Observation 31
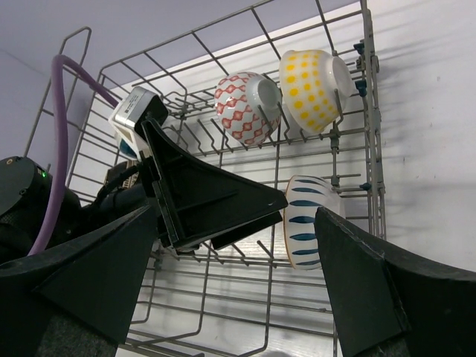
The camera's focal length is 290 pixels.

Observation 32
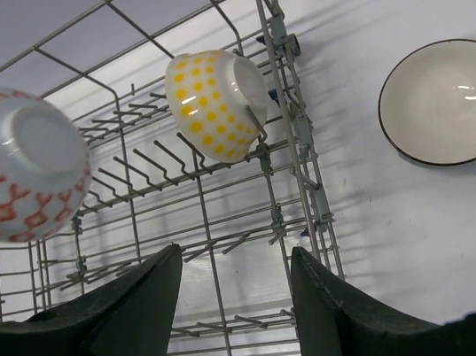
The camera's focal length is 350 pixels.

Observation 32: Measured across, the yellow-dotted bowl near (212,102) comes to 9 centimetres.
